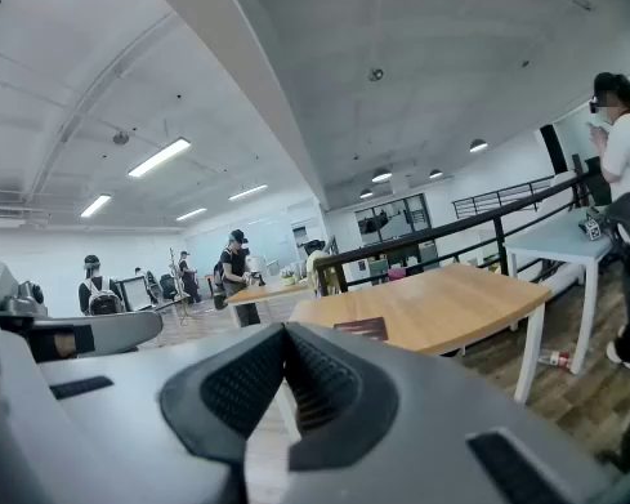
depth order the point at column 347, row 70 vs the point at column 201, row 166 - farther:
the point at column 201, row 166
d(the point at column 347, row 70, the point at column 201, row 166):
3.93 meters
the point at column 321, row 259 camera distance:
1.49 meters
